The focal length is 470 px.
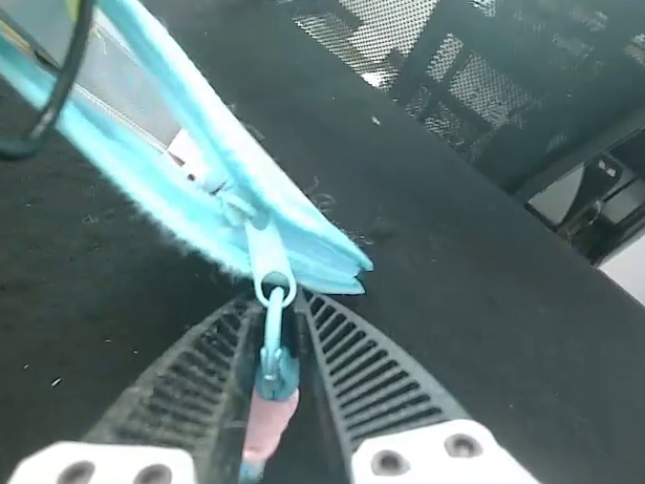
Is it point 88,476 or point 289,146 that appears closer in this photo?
point 88,476

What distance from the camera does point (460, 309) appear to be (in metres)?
0.35

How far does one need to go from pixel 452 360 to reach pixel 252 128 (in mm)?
238

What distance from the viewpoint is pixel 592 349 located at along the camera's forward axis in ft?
1.22

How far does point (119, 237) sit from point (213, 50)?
25.3 cm

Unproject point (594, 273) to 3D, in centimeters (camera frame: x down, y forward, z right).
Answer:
(2.9, 44.1, 24.9)

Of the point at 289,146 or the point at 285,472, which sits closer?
the point at 285,472

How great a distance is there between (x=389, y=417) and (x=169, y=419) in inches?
1.61

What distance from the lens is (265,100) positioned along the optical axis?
0.43m

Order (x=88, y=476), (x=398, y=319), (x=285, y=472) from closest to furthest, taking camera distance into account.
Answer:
(x=88, y=476) < (x=285, y=472) < (x=398, y=319)

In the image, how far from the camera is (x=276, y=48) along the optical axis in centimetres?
50.1

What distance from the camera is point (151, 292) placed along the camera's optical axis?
262 millimetres

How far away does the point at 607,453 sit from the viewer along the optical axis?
0.31 meters

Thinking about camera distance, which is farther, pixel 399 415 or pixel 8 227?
pixel 8 227

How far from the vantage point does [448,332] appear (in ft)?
1.07

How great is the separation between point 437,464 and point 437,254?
311mm

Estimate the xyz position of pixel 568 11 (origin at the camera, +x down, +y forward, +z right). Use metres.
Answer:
(-0.229, 0.471, 0.244)

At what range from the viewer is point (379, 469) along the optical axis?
78 mm

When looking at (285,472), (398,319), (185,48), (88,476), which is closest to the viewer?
(88,476)

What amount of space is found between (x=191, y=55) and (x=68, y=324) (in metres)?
0.29

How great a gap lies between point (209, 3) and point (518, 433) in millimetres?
495

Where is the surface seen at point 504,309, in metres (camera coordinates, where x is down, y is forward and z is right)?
(0.051, 0.365, 0.139)

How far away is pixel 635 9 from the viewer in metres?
0.44
